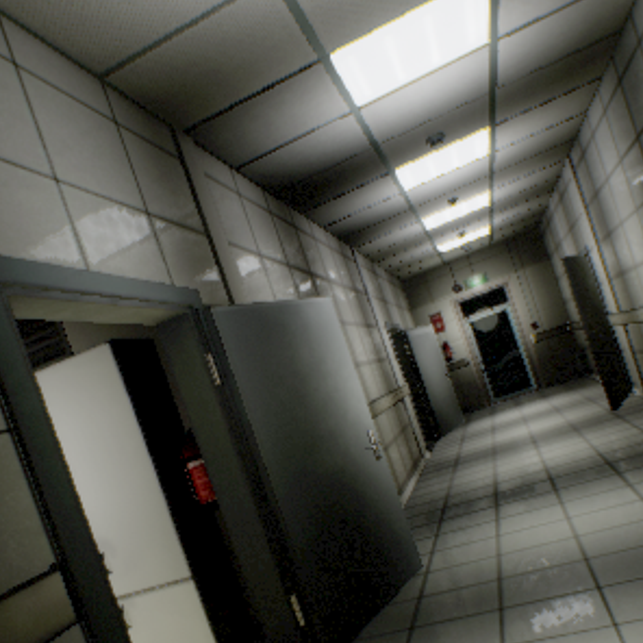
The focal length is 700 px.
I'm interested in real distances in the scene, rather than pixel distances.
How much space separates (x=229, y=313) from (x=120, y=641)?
211cm

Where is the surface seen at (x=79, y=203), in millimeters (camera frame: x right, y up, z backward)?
(-1042, 479, -3020)

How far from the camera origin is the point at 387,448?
25.5ft

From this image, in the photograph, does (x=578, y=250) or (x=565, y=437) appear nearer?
(x=565, y=437)

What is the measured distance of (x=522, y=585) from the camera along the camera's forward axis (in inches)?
154

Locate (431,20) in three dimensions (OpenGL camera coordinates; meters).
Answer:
(0.61, 1.71, -4.59)

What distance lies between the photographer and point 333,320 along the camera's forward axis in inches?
194

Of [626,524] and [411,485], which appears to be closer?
[626,524]

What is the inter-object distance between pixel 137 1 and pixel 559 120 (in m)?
5.68

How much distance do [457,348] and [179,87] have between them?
12666 mm

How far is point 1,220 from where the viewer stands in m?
2.42

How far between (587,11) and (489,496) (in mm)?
3890

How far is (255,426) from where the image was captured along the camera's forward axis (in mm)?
3688

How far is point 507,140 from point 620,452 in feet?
11.2

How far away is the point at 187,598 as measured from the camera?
386 cm

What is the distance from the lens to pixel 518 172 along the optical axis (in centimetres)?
965

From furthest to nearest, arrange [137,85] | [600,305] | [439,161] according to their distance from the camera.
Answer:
1. [600,305]
2. [439,161]
3. [137,85]

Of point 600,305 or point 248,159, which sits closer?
point 248,159

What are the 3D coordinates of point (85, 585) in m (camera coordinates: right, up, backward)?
(-0.74, -0.82, -2.00)

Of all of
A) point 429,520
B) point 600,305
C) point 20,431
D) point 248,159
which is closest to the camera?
point 20,431

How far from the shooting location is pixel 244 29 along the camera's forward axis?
3838mm

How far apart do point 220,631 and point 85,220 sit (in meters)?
2.49

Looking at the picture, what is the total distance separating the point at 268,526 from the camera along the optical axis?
11.8 ft
